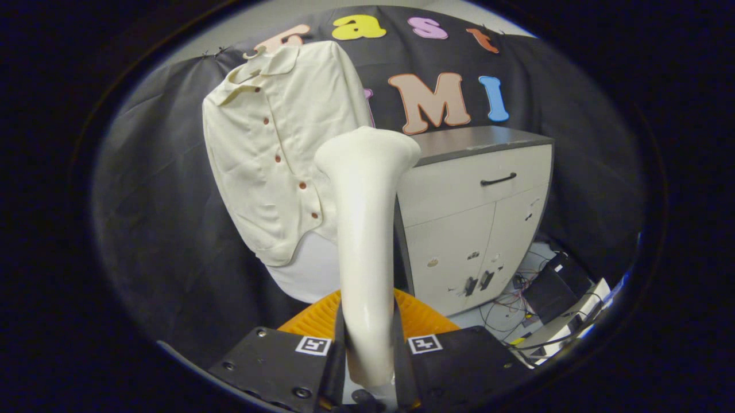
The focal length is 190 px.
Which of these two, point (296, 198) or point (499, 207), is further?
point (499, 207)

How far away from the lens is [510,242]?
514 millimetres

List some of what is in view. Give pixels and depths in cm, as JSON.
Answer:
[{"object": "garment steamer", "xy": [364, 229], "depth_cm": 10.8}, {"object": "cream shirt", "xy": [270, 155], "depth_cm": 33.4}, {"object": "cabinet", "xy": [476, 223], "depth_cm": 43.6}]

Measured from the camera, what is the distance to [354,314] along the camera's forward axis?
97 mm

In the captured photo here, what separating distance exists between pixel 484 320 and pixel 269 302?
1217 mm

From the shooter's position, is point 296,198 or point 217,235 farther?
point 217,235

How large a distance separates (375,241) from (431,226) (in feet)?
1.126

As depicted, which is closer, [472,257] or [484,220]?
[484,220]

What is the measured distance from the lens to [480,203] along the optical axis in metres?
0.403

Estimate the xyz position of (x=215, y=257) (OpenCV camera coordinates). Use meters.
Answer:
(-0.535, 0.171, 0.454)

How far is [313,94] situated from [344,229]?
13.44 inches

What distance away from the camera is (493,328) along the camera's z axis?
2.529ft

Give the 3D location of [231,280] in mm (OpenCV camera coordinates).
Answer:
(-505, 274, 489)

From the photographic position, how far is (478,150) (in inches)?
13.09

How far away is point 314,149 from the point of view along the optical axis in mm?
338

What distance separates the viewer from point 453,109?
2.102 feet

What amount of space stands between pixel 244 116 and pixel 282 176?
195 millimetres

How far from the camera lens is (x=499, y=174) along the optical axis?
14.31 inches
